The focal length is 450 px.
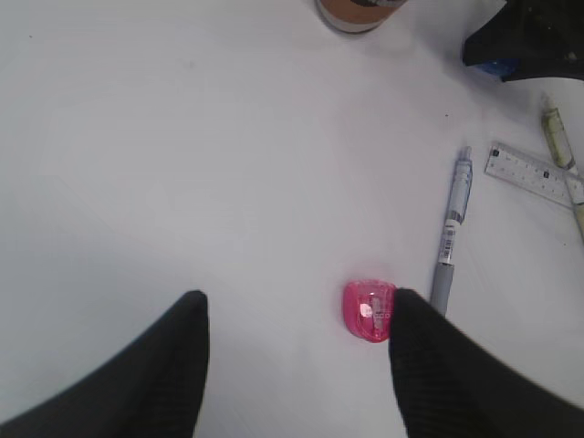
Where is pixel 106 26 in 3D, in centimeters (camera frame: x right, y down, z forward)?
(-11.5, -11.0, 28.0)

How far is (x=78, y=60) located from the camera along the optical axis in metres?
0.273

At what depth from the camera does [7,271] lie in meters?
0.251

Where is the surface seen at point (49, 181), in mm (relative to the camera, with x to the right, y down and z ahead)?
(-140, -13, 262)

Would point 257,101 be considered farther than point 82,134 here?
Yes

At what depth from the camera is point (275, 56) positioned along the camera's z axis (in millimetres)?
315

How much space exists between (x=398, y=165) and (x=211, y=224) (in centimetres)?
14.8

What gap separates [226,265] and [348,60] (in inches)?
6.83

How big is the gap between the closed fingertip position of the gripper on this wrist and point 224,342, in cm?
18.0

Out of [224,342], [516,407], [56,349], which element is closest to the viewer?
[516,407]

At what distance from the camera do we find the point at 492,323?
1.159 feet

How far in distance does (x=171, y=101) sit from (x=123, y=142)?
0.040 metres

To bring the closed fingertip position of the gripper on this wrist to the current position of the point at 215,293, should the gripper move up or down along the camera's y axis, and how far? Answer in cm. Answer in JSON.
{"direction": "down", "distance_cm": 2.5}

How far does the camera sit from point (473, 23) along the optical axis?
0.375m

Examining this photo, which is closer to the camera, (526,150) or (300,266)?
(300,266)

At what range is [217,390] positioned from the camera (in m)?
0.281

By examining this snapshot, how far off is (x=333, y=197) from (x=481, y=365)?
0.240 meters

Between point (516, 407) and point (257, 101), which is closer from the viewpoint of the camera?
point (516, 407)

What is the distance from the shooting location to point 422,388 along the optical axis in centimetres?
9.6

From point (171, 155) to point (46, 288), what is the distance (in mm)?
105

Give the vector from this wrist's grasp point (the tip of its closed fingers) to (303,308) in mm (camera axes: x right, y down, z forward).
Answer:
(5, 39, 184)

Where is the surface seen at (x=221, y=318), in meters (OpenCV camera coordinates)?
(-0.045, 0.073, 0.286)

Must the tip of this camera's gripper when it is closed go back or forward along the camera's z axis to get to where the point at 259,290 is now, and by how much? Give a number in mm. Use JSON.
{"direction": "forward", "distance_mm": 175}

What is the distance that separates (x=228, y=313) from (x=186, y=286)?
32 mm

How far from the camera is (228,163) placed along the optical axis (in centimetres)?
29.7

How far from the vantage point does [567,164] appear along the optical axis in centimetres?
38.4

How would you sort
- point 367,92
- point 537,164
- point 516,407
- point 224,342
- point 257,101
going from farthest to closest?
point 537,164 > point 367,92 > point 257,101 > point 224,342 > point 516,407
